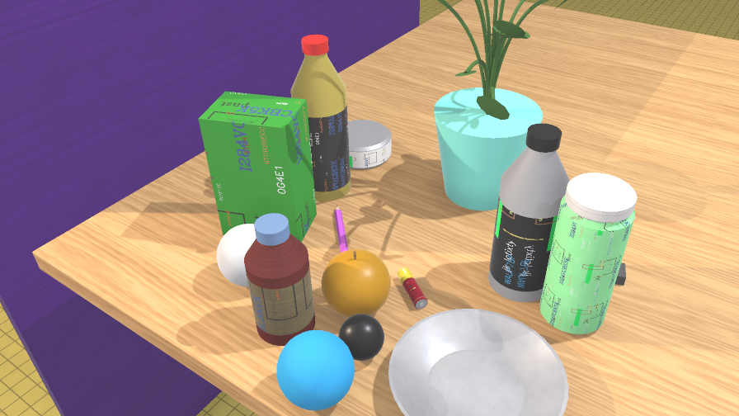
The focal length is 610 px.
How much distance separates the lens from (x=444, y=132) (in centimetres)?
70.7

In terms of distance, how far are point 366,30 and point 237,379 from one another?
3.338ft

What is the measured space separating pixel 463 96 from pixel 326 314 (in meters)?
0.322

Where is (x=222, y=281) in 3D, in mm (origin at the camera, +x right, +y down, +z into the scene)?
(-160, 79, 664)

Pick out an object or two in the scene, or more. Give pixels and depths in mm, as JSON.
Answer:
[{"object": "ball", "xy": [362, 336], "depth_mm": 548}, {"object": "box", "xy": [260, 159], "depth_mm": 645}, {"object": "bottle", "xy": [325, 119], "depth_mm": 709}]

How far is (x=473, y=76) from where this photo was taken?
3.505 ft

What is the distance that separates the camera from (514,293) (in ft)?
2.051

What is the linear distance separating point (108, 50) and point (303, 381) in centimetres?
62.5

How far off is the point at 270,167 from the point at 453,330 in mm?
252

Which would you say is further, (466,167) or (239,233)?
(466,167)

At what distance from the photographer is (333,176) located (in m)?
0.759

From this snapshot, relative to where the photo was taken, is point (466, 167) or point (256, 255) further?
point (466, 167)

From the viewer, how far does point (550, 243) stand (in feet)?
1.925

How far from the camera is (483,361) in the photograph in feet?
1.851

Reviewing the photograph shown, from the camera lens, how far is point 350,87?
1042 millimetres

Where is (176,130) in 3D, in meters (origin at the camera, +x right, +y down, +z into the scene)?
(-0.328, -0.132, 1.034)

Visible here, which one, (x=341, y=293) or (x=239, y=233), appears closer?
(x=341, y=293)

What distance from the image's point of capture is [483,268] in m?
0.672
